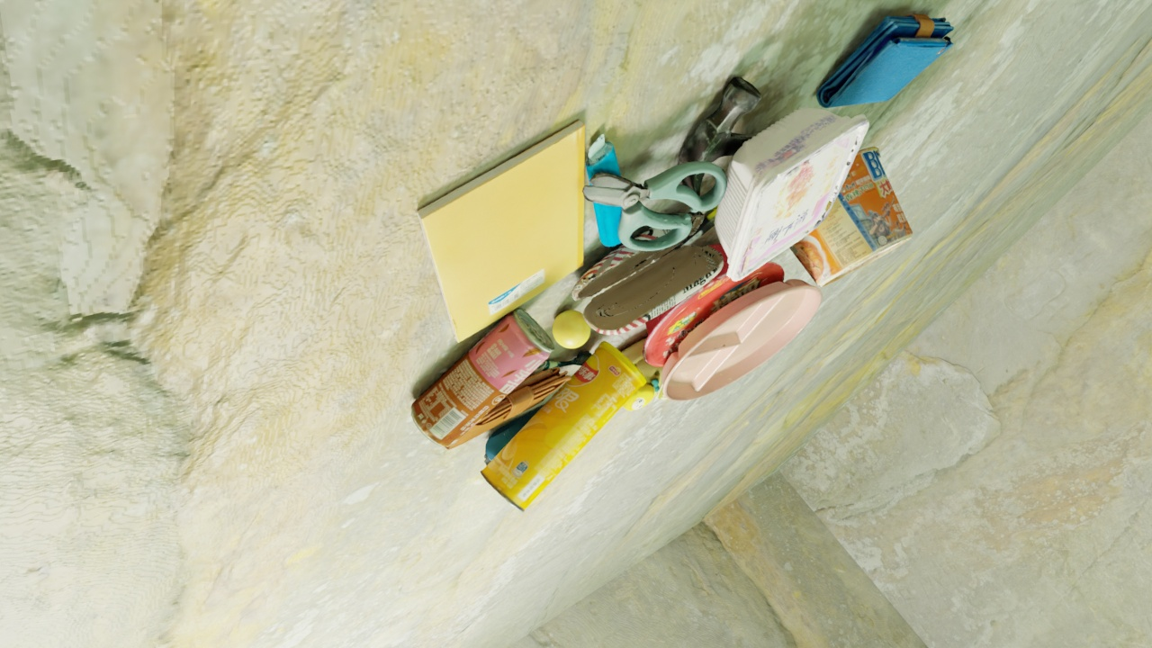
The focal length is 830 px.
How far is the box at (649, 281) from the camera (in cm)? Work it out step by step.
Opposite edges: (576, 309), (717, 239)
True size parallel to the image plane ≈ 16.0 cm
Size in the image = √((717 − 576)² + (309 − 239)²) = 157 px
Depth = focal length × true size / size in the image = 830 × 16.0 / 157 = 84.6 cm
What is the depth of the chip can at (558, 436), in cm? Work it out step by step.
Opposite edges: (494, 488), (641, 342)
True size parallel to the image plane ≈ 24.1 cm
Size in the image = √((641 − 494)² + (488 − 342)²) = 207 px
Depth = focal length × true size / size in the image = 830 × 24.1 / 207 = 96.6 cm
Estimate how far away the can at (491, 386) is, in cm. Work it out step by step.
Opposite edges: (424, 434), (538, 324)
True size parallel to the image plane ≈ 15.4 cm
Size in the image = √((538 − 424)² + (434 − 324)²) = 158 px
Depth = focal length × true size / size in the image = 830 × 15.4 / 158 = 80.9 cm
